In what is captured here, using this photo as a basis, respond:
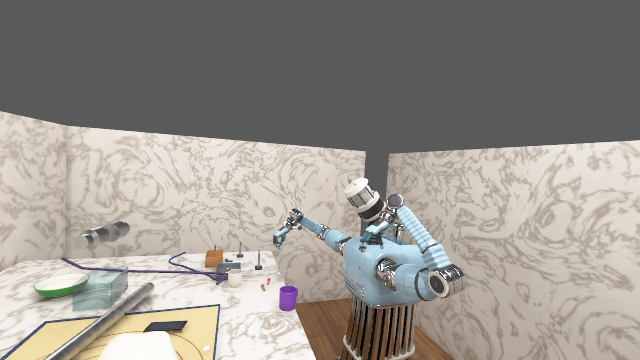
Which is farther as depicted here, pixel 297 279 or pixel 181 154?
pixel 297 279

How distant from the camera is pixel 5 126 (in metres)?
1.566

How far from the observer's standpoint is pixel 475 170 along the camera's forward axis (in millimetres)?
2018

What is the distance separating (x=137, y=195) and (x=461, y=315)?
2903mm

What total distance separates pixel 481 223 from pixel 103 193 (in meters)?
3.071

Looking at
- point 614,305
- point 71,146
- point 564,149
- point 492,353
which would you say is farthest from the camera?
point 71,146

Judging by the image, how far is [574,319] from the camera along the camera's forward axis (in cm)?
140.4

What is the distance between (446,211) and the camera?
2.274 meters

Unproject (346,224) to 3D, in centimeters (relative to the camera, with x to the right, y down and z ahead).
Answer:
(30.0, 50.3, 296.6)

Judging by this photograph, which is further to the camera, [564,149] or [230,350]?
[564,149]

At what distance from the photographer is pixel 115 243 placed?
2.290m

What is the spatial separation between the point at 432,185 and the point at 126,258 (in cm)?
255.7

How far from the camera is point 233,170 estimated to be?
8.378 ft

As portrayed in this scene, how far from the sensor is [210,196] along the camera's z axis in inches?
98.59

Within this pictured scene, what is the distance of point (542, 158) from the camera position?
158.3 centimetres

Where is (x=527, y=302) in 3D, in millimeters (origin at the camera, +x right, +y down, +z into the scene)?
(1288, 760, 1628)

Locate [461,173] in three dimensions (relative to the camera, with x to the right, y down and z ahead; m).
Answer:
(1.155, -0.053, 2.141)

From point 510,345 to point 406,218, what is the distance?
1492 millimetres

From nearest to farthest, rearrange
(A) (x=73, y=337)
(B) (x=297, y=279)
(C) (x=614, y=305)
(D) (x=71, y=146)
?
(A) (x=73, y=337) → (C) (x=614, y=305) → (D) (x=71, y=146) → (B) (x=297, y=279)

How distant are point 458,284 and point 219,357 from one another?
0.900m

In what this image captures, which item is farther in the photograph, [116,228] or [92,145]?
[92,145]

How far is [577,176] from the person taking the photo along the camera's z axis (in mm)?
1418

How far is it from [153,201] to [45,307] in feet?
3.974
